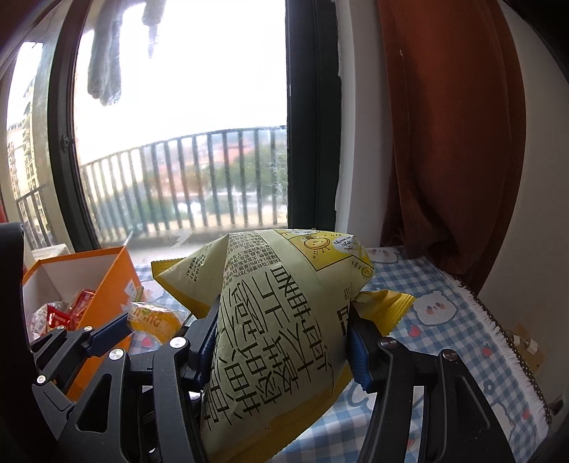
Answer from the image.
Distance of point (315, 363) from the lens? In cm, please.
roughly 7.7 centimeters
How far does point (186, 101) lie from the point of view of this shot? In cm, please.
roughly 45.1 centimeters
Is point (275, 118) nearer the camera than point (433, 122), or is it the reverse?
point (433, 122)
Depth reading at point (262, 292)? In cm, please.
roughly 8.6 centimeters
